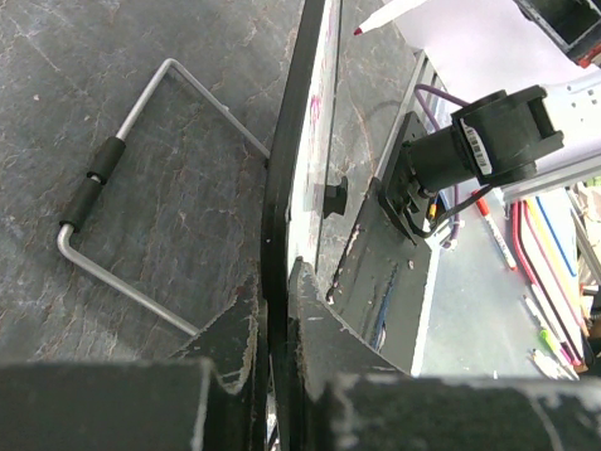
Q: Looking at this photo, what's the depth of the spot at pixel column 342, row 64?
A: about 52.4 cm
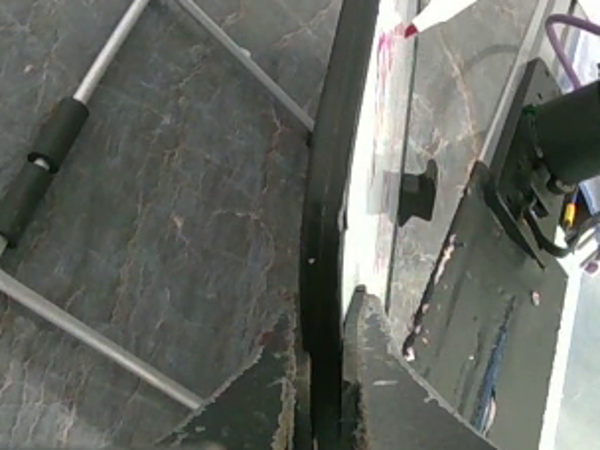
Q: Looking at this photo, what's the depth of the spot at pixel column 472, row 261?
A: about 44.4 cm
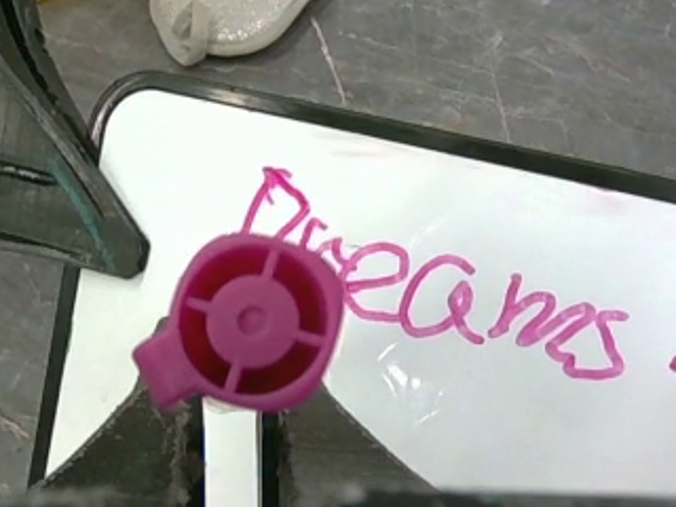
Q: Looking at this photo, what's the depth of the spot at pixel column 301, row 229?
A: about 23.0 cm
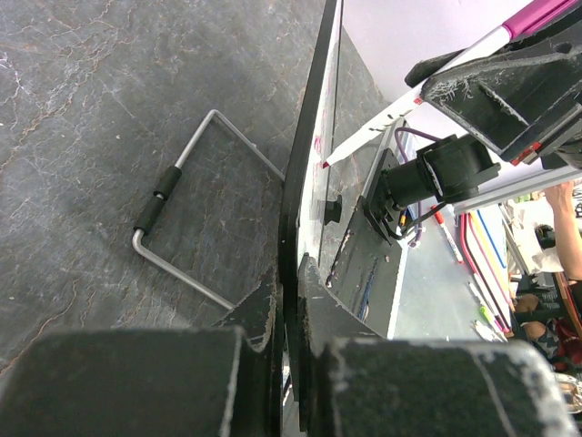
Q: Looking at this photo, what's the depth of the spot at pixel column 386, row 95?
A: about 75.6 cm
